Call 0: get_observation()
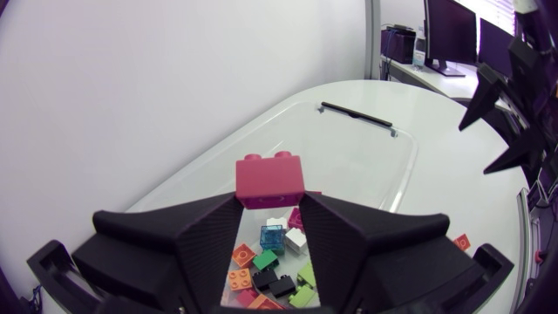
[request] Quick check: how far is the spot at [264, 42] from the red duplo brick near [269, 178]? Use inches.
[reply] 22.8
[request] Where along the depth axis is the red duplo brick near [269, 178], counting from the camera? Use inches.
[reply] 3.8
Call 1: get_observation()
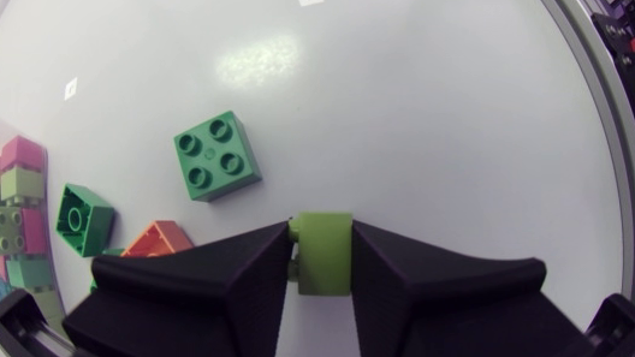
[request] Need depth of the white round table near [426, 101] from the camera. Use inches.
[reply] 5.3
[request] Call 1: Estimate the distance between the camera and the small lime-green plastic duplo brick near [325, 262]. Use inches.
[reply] 3.7
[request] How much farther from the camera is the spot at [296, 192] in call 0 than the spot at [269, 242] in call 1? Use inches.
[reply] 0.8
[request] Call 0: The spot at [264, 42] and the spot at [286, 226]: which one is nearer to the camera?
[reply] spot at [286, 226]
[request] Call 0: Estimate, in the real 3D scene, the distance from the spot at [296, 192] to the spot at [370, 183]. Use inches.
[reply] 8.6
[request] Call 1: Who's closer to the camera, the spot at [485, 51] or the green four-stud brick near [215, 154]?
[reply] green four-stud brick near [215, 154]
